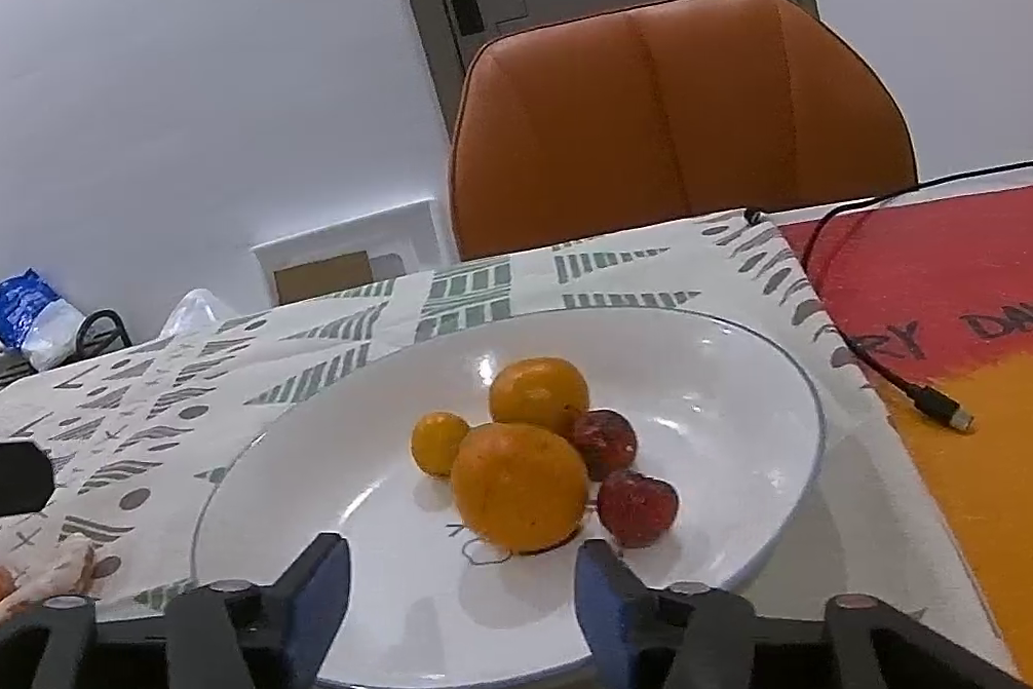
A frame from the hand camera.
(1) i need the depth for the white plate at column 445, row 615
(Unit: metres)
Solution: It's about 0.228 m away.
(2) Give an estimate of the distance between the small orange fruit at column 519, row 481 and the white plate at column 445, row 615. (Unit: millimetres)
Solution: 48 mm
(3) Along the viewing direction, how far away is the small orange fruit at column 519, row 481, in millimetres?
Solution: It's roughly 234 mm from the lens.
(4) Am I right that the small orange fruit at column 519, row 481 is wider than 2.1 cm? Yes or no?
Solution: Yes
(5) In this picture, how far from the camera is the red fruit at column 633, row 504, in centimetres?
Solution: Approximately 22.4 cm.
